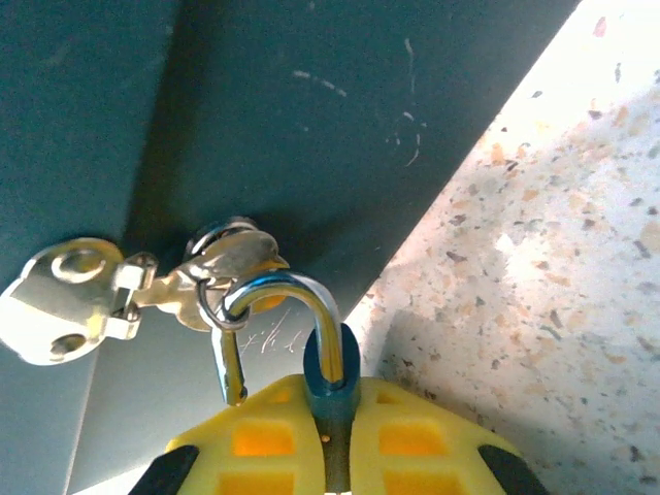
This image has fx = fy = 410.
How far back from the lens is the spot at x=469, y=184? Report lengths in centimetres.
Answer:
It's 7.8 centimetres away.
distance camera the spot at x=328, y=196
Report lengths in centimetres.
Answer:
Depth: 7.7 centimetres.
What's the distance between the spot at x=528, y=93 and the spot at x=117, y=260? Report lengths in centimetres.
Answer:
I get 7.2 centimetres.
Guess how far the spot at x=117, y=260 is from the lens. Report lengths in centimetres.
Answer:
Somewhere near 5.9 centimetres.
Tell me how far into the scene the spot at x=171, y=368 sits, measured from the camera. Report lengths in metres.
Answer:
Approximately 0.087 metres.
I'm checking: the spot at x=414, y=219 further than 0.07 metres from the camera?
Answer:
Yes
